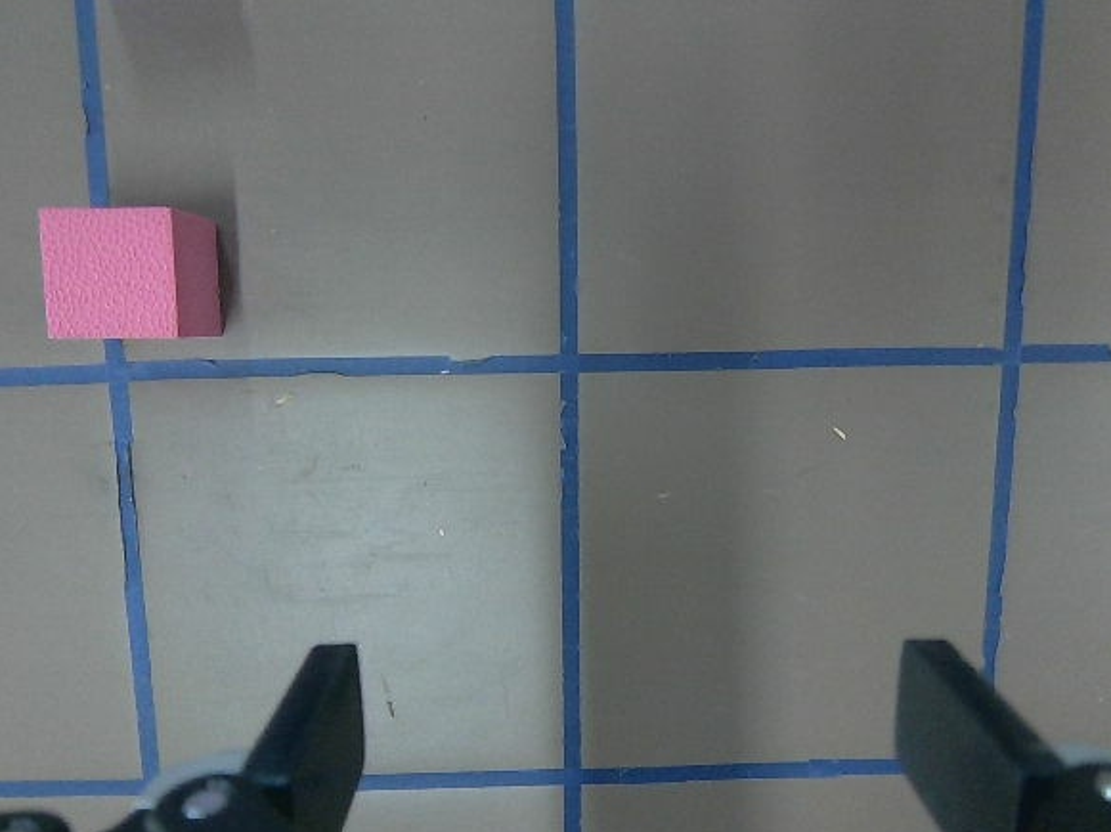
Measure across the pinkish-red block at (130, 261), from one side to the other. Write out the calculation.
Real size ≈ 6.0 cm
Edge pixels: (130, 207), (130, 339)
Apparent size = 339 - 207 = 132 px
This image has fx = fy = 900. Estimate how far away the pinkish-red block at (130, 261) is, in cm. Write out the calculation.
Depth = focal length · real size / apparent size = 900 · 6.0 / 132 = 40.9 cm
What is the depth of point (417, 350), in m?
0.476
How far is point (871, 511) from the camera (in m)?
0.496
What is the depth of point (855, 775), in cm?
52.2
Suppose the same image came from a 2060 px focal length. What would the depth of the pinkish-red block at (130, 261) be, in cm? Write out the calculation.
Depth = focal length · real size / apparent size = 2060 · 6.0 / 132 = 93.6 cm
